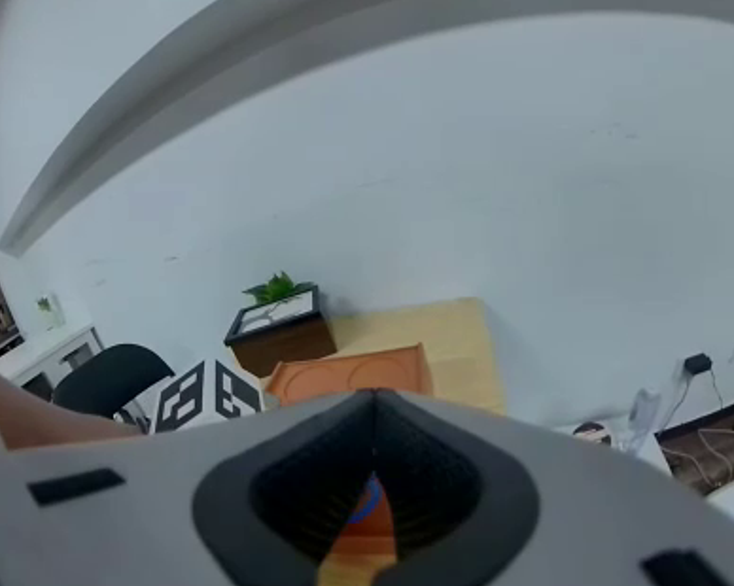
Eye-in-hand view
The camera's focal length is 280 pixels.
camera to point x=222, y=51 distance pls
I need it in cm. 52.1 cm
camera to point x=604, y=127 distance pls
I need it in cm. 41.5 cm
camera to point x=216, y=74 distance pls
I need it in cm. 55.3 cm
